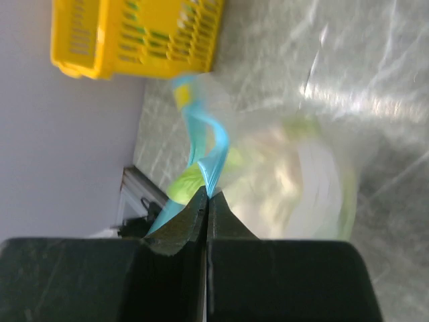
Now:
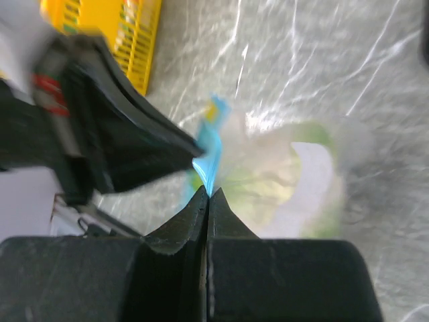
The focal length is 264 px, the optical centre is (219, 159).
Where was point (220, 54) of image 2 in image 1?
[292, 36]
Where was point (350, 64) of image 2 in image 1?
out of view
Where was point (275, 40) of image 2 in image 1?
[364, 21]
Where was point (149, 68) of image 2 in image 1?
[212, 51]
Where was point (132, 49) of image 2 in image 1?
[195, 30]
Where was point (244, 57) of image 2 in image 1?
[321, 42]
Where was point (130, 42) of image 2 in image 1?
[192, 24]
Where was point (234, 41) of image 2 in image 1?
[310, 20]
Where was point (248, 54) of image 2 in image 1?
[327, 39]
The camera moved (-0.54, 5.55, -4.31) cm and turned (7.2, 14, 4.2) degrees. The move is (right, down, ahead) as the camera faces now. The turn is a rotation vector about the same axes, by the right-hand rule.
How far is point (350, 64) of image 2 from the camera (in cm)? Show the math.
In image 1: out of view, so can't triangulate
Depth by eye ~ 38.2 cm
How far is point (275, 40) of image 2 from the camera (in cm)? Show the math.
In image 1: (364, 21)
Lens distortion: small
With the camera's turn undone = (364, 21) rotated by (-7.2, -14, -4.2) degrees = (276, 64)
Shift in y = 64 - 40 = 24 px
Pixels from centre = 64 - 159 = -95 px
Depth = (focal length * move down - pixels from centre * move ahead) / shift = (264 * 5.55 - (-95) * (-4.31)) / 24 = (1465.2 - 409.45) / 24 = 1055.75 / 24 = 44.0 cm
